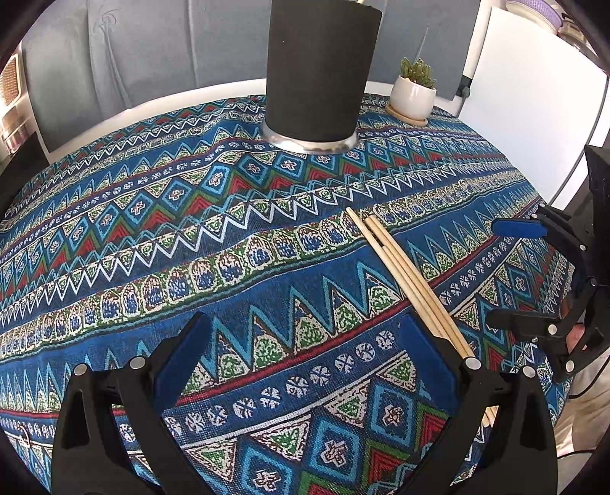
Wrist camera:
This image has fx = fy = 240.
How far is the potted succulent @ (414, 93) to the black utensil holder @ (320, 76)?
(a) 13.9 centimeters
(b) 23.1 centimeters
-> (b) 23.1 centimeters
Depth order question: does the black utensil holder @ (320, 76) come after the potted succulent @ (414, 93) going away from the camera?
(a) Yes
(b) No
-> (b) No
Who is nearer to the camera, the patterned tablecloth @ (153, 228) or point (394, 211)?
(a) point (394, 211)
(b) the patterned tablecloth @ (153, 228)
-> (b) the patterned tablecloth @ (153, 228)
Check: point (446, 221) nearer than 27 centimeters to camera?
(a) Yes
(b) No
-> (a) Yes
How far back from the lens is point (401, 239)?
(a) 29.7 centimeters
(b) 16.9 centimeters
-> (b) 16.9 centimeters
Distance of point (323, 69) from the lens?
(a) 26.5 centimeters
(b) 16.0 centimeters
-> (b) 16.0 centimeters
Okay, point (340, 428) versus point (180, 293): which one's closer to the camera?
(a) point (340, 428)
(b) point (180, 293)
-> (a) point (340, 428)
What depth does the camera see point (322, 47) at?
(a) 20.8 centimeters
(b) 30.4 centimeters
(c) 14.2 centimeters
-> (c) 14.2 centimeters
